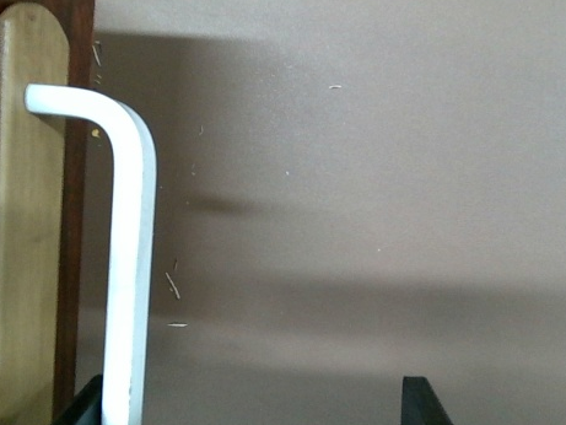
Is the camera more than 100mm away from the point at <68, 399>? Yes
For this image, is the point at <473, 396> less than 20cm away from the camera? No
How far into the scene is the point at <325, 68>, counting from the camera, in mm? Estimated at 269mm.
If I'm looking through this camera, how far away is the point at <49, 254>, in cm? Roughly 14.3cm.
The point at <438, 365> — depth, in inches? About 11.0in.
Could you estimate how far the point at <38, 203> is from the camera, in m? It's about 0.138m away.
